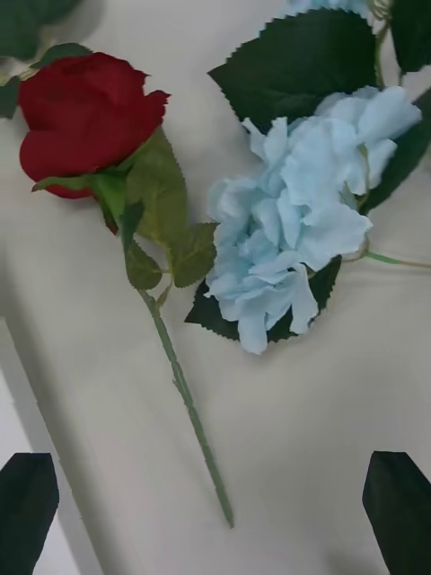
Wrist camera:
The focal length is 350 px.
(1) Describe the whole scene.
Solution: A red rose with a green stem lies on a pale surface beside light blue flowers with dark green leaves. More leaves and a bit of another blue flower show along the top edge. Two black gripper fingers are visible at the lower left and right.
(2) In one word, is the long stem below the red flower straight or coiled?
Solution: Straight
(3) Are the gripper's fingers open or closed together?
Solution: Open, spread apart
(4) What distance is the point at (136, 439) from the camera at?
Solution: 0.242 m
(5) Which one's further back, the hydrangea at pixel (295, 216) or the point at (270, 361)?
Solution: The point at (270, 361)
